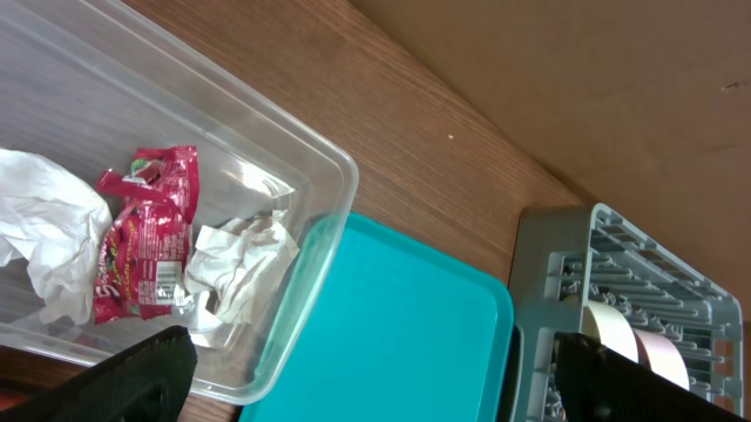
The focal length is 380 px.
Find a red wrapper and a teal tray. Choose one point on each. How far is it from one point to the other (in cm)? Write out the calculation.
Red wrapper: pixel (144, 253), depth ≈ 28.4 cm
Teal tray: pixel (397, 359), depth ≈ 41.1 cm
Gap in the image plane ≈ 23.4 cm
Depth gap = 41.1 - 28.4 = 12.7 cm
Total distance = sqrt(gap in the image plane^2 + depth gap^2) = sqrt(23.4^2 + 12.7^2) = 26.6 cm
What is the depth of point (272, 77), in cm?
37.9
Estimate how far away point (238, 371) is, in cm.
32.9
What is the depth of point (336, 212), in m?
0.286
